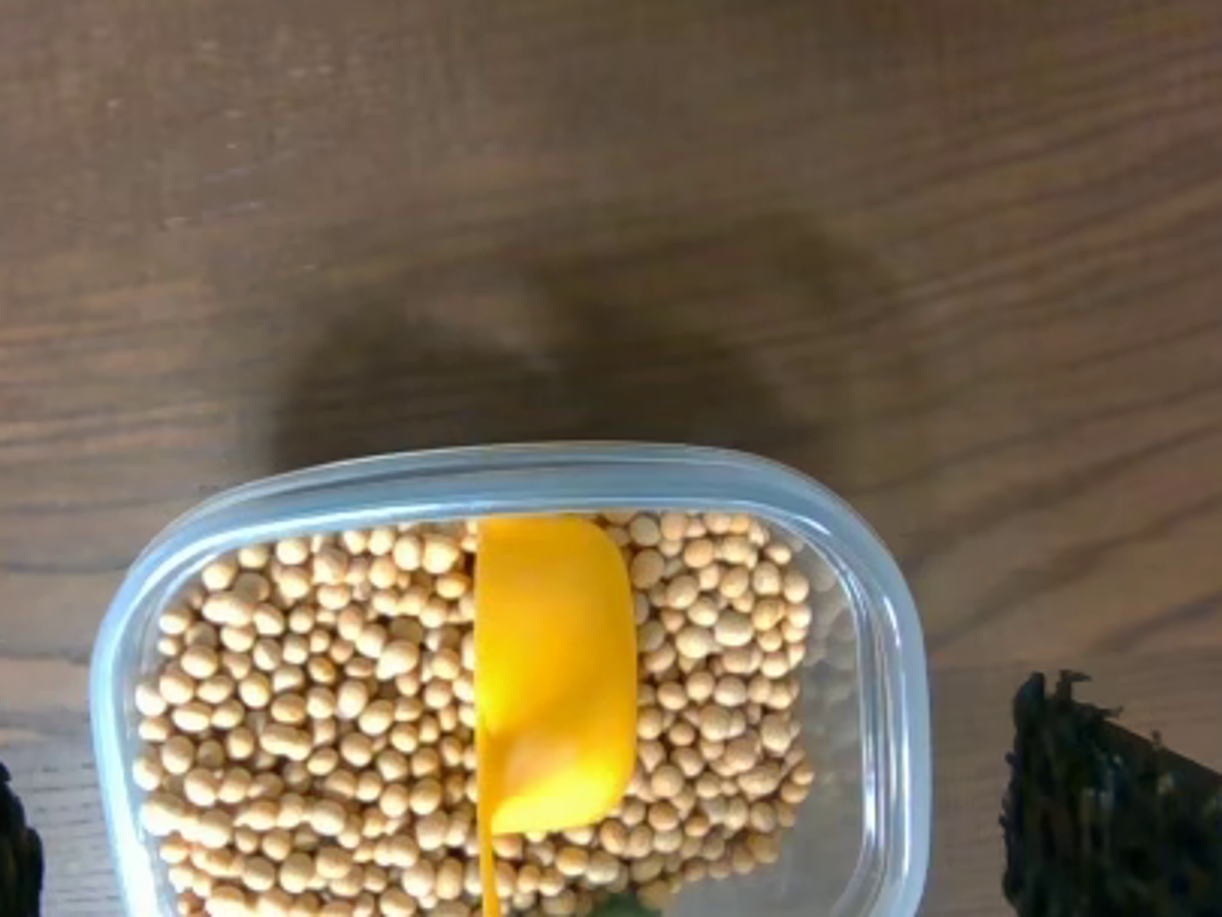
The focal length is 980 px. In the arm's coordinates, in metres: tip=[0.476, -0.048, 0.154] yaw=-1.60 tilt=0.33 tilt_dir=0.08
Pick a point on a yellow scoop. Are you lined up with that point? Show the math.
Yellow scoop: pixel (556, 592)
Going straight down, the gripper lands at: (503, 590)
Error right in the picture: about 0.010 m
Error up in the picture: about -0.001 m
Picture right, in the arm's axes = (cos(yaw), sin(yaw)) = (cos(-1.60), sin(-1.60)) = (-0.029, -1.000)
Picture up, in the arm's axes = (-sin(yaw), cos(yaw)) = (1.000, -0.029)
Move = error right * picture right + error up * picture up = 0.010 * (-0.029, -1.000) + (-0.001) * (1.000, -0.029) = (-0.001, -0.010) m
Goal = tip + move = (0.476, -0.048) + (-0.001, -0.010) = (0.475, -0.058) m
Length of the move = sqrt((-0.001)^2 + (-0.010)^2) = 0.010 m
Lined up (within 0.02 m)? 0.010 < 0.02, so yes
